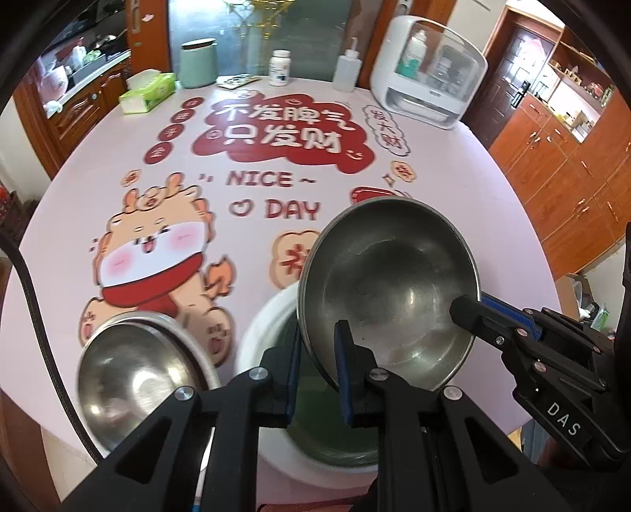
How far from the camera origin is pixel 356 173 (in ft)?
1.196

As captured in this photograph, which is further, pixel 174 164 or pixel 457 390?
pixel 174 164

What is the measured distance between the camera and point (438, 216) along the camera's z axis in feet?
0.410

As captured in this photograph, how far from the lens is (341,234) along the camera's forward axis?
5.04 inches

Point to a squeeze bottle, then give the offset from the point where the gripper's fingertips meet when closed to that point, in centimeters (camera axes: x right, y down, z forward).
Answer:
[347,71], offset (8.9, -55.0, 34.8)

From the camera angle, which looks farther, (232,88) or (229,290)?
(232,88)

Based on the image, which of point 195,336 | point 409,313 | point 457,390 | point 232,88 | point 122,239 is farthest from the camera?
point 232,88

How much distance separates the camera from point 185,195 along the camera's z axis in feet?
0.959

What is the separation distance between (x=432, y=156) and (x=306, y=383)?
1.667 ft

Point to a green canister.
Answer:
[198,63]

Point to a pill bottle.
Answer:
[280,66]

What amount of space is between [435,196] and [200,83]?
63.4 centimetres

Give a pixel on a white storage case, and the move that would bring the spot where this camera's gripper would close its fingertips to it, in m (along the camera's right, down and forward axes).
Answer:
[430,75], offset (0.293, -0.521, 0.282)

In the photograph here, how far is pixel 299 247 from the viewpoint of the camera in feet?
0.934

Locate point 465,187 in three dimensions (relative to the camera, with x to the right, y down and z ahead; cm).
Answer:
(32.2, -16.9, 42.1)

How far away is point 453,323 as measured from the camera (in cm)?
13.1

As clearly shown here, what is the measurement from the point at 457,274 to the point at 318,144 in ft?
1.139

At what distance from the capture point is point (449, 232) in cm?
12.7

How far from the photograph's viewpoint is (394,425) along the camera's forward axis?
54mm

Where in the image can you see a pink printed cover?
[98,165]

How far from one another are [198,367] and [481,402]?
0.335 metres

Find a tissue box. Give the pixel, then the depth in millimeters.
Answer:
[148,92], 352 millimeters

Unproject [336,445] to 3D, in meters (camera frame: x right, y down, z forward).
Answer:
(0.020, 0.153, 0.167)
